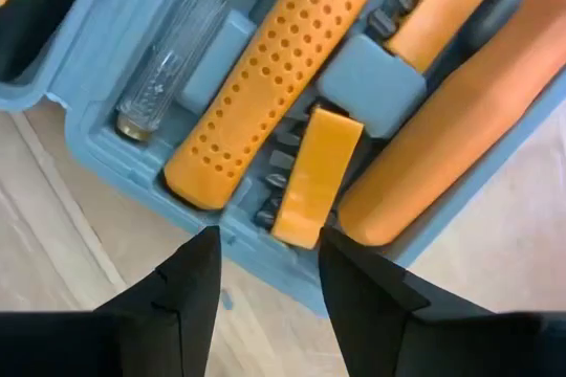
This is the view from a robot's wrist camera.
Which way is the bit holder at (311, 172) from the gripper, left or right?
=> right
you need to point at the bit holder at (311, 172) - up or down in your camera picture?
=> up
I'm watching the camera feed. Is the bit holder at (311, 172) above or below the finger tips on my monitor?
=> above
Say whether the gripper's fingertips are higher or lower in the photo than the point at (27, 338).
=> higher
